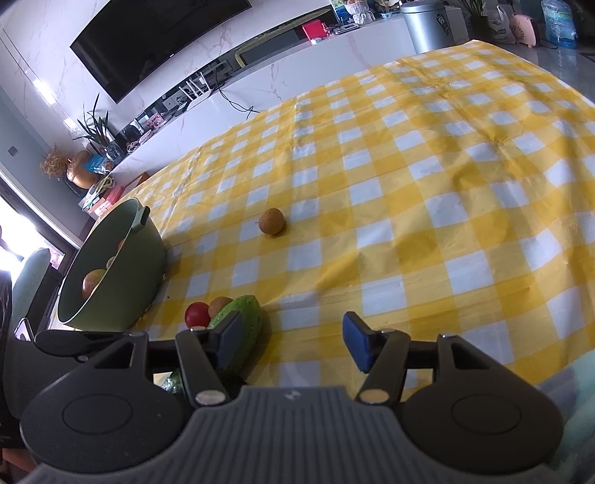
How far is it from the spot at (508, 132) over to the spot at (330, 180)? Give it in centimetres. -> Roughly 20.9 cm
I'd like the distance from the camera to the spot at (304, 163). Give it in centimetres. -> Roughly 33.0 cm
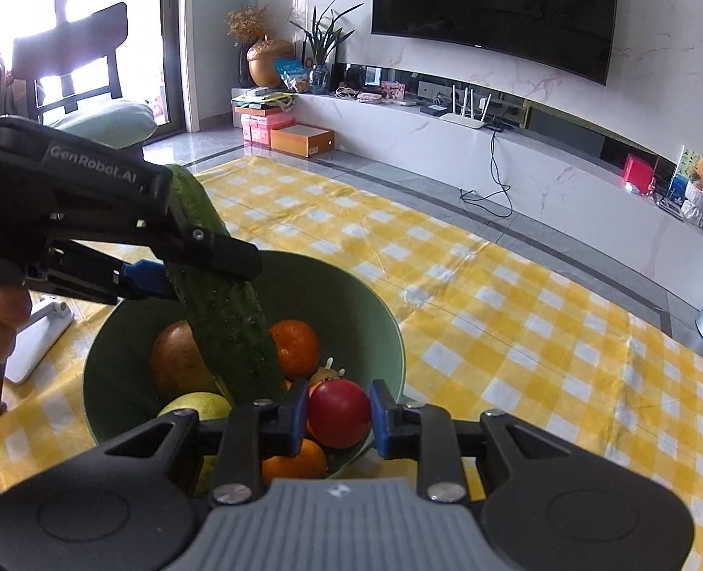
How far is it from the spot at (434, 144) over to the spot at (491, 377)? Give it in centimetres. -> Roughly 153.9 cm
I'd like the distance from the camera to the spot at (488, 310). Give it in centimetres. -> Roughly 36.2 cm
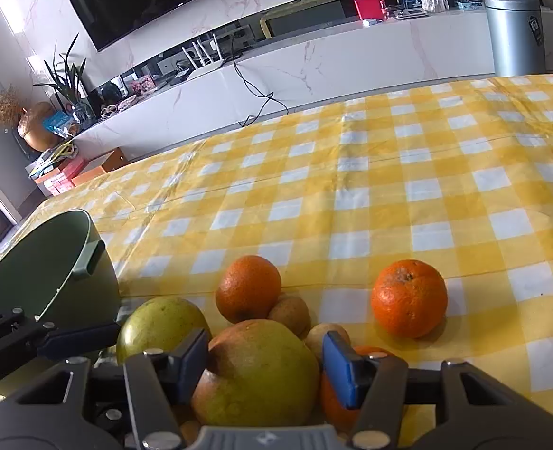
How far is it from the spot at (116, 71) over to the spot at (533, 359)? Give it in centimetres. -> Roughly 235.6 cm
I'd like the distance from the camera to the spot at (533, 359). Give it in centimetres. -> Roughly 14.2 cm
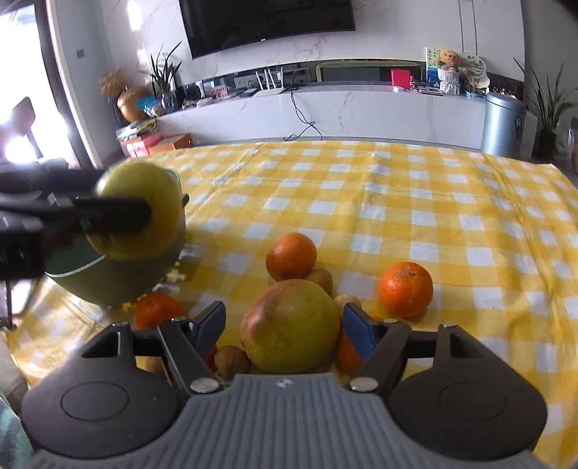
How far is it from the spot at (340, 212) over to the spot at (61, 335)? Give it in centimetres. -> Roughly 37.8 cm
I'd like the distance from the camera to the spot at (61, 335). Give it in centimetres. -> Roughly 22.9 cm
